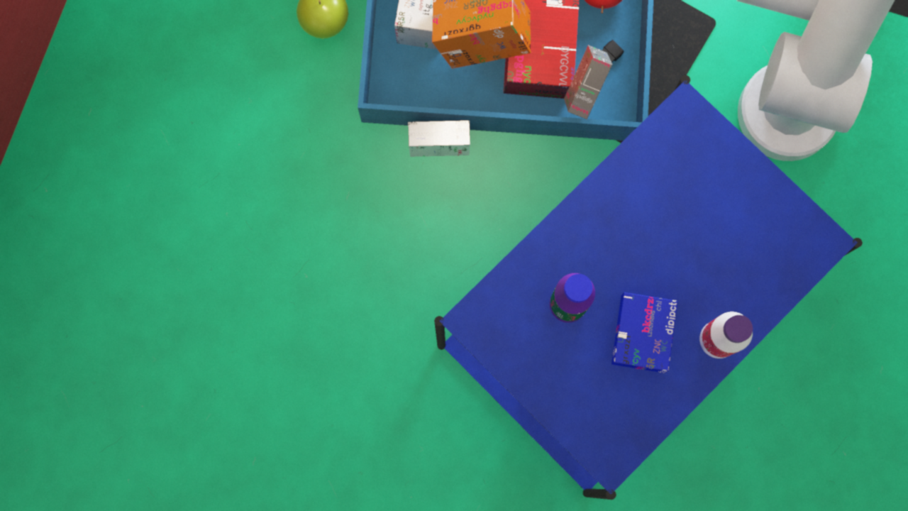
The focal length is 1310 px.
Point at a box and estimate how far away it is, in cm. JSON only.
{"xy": [439, 138], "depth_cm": 182.2}
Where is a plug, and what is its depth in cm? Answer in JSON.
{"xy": [613, 50], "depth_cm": 188.6}
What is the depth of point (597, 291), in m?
1.56
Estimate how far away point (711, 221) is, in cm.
157.5
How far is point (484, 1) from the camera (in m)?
1.78
